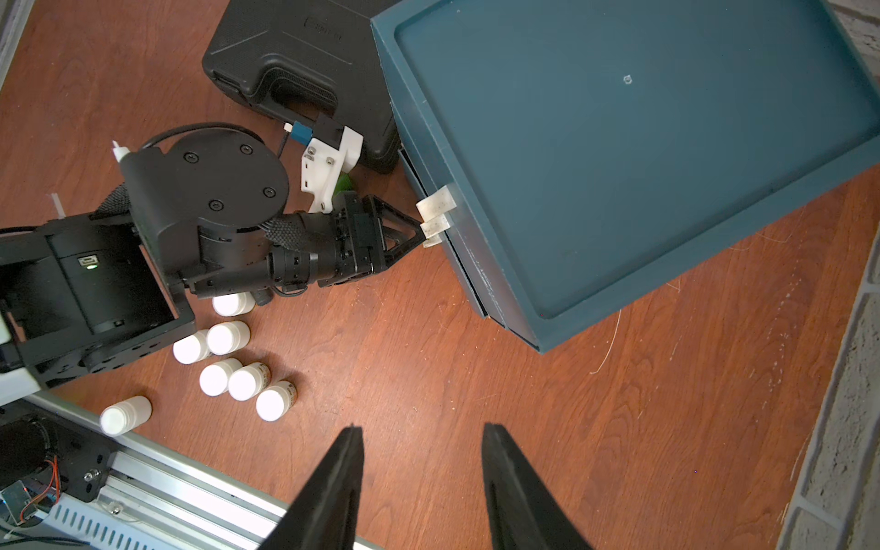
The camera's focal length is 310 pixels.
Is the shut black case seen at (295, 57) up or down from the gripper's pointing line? It's up.
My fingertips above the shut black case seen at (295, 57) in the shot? No.
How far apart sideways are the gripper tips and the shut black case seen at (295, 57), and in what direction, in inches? From here, 5.6 in to the left.
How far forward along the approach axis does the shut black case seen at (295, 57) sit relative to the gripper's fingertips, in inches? About 12.7 in.
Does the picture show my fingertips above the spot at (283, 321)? No.
